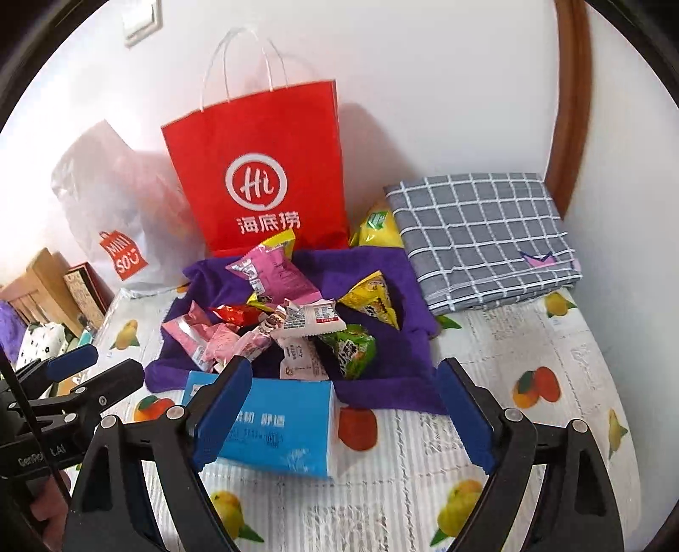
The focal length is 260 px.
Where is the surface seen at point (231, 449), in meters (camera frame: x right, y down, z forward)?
(-0.097, 0.138, 0.179)

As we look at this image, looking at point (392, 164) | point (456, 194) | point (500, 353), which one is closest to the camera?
point (500, 353)

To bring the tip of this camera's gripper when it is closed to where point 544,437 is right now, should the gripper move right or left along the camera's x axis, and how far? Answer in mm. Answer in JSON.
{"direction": "right", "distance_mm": 64}

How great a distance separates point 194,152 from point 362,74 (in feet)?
0.91

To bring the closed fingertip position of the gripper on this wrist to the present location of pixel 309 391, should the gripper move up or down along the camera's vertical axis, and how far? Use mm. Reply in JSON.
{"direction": "down", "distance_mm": 54}

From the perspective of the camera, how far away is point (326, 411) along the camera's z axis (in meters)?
0.20

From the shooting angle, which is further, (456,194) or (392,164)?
(392,164)

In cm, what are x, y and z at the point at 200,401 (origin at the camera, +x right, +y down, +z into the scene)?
(-5.1, 4.0, 7.6)

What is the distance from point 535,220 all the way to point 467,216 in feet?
0.50

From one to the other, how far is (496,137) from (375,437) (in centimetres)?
52.8

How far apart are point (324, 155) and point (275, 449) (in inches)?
12.37

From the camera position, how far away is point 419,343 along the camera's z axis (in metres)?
0.27

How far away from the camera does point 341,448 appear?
0.752 feet

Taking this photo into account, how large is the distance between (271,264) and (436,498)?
32.7cm

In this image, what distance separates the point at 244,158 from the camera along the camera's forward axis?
0.28 meters

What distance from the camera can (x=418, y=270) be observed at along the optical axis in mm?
340

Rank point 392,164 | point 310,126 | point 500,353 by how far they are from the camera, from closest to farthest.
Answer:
point 310,126 → point 500,353 → point 392,164

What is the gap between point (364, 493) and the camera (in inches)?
7.63

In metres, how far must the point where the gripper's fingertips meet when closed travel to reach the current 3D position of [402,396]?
0.14

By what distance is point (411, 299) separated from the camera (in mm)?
314

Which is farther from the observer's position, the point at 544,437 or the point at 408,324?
the point at 408,324

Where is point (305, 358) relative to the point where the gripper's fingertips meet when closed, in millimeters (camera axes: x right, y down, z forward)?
(-45, 41, 152)

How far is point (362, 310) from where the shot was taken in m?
0.33

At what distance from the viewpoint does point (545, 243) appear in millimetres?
363

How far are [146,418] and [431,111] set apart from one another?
2.091 ft

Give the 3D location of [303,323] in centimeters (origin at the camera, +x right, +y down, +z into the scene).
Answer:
(-4.3, 3.6, 26.9)

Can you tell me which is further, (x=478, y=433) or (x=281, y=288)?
(x=281, y=288)
